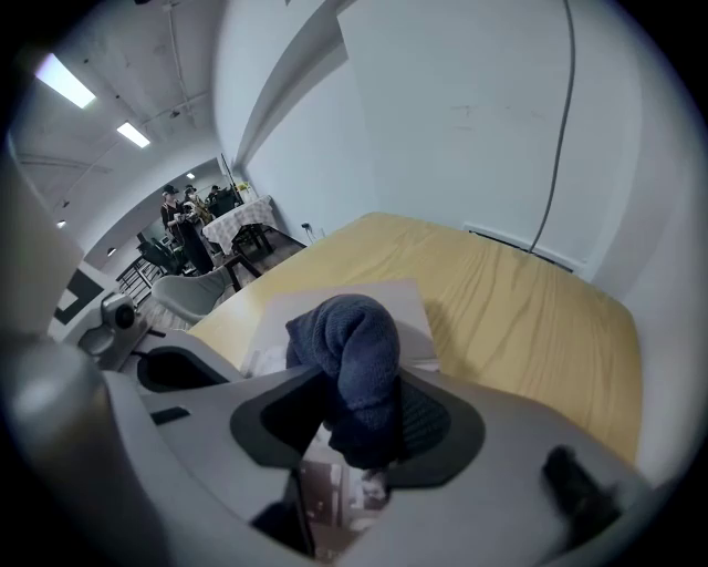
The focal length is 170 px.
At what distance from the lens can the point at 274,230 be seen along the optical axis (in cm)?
288.6

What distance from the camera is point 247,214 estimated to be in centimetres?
167.1

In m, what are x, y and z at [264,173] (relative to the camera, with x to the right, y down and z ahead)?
(-1.083, -1.285, 1.596)

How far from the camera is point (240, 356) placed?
186 mm

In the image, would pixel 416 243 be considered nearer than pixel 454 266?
No

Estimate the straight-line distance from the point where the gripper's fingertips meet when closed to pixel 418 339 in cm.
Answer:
6.0

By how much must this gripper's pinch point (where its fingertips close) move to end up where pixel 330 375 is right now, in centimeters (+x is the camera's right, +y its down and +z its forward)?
(-1.0, 0.3, -1.4)

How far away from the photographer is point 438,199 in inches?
17.38

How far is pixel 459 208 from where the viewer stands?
1.338 feet

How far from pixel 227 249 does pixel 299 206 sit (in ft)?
3.564

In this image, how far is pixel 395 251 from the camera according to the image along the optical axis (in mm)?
277

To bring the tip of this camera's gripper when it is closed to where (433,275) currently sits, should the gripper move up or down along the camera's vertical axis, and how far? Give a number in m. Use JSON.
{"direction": "up", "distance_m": 0.064}

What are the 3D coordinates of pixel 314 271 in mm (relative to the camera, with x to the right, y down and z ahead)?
(-74, -20, 281)

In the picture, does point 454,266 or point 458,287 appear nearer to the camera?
point 458,287

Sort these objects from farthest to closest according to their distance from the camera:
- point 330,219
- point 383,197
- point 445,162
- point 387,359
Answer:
point 330,219 > point 383,197 > point 445,162 > point 387,359

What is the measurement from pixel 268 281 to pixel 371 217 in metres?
0.275

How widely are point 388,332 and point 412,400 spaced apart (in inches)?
1.57

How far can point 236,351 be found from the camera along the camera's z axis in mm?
192

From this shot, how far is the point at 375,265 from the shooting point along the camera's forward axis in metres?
0.261

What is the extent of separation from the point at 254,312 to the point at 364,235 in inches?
9.83

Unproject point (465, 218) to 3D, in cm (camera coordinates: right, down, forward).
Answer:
(30.7, -18.4, 41.1)

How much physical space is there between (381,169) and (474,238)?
17.46 inches

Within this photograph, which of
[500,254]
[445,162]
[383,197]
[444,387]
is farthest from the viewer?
[383,197]

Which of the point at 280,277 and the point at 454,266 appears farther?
the point at 280,277

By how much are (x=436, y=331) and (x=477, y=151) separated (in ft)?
1.406

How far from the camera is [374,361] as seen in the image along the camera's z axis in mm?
87

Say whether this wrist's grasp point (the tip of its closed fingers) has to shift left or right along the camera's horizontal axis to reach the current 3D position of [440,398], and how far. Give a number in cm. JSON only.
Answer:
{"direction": "right", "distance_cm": 4.4}
